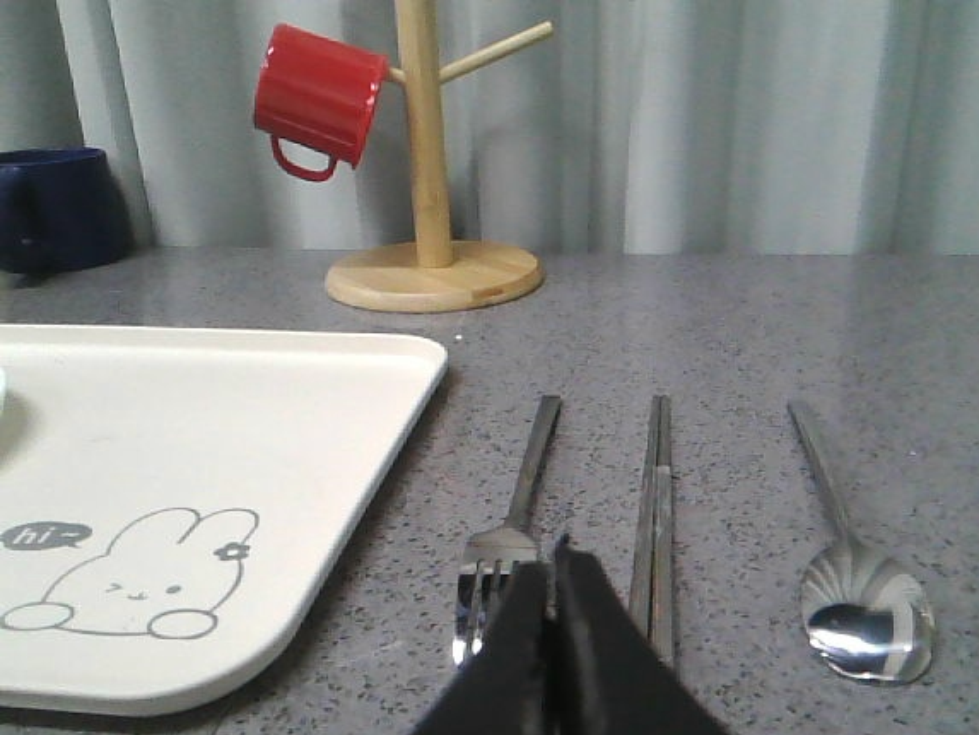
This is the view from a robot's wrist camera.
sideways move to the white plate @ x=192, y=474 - left: 14.5 cm
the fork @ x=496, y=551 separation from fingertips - 14.9 cm
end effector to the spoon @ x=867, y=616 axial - 11.1 cm
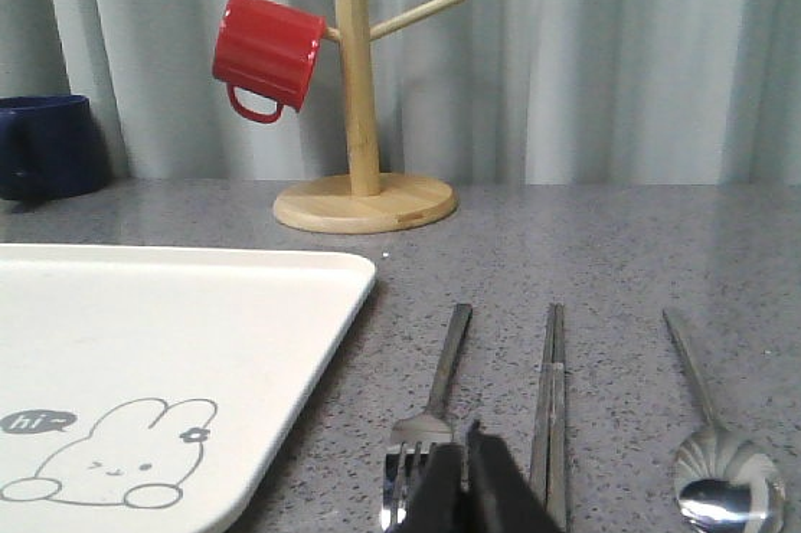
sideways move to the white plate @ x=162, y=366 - left: 14.7 cm
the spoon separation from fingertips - 16.9 cm
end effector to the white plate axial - 21.2 cm
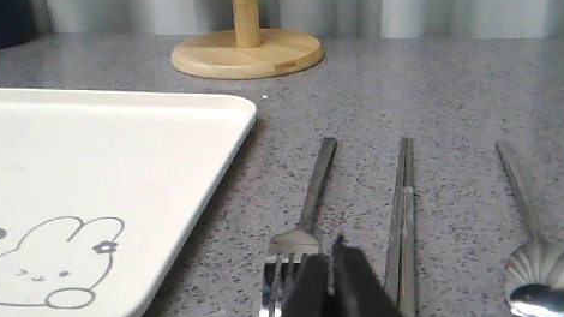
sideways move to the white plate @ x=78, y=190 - left: 14.6 cm
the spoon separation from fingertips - 16.9 cm
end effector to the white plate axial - 21.1 cm
